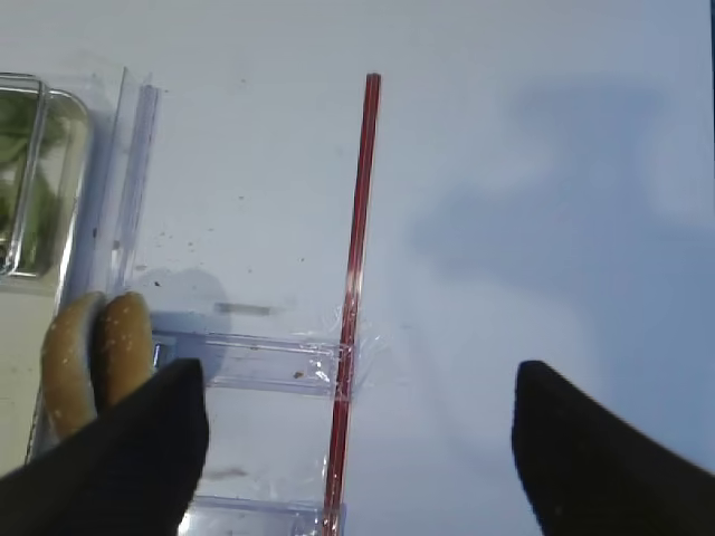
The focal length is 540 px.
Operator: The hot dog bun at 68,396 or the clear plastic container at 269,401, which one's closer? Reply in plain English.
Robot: That's the hot dog bun.
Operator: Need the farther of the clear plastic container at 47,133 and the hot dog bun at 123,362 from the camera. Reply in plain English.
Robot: The farther one is the clear plastic container.
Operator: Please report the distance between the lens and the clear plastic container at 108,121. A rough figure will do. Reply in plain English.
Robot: 408 mm.
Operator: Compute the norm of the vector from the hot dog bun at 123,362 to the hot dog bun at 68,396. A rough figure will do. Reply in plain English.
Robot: ~30 mm
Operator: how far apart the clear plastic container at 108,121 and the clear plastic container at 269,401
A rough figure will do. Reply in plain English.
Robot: That's roughly 238 mm.
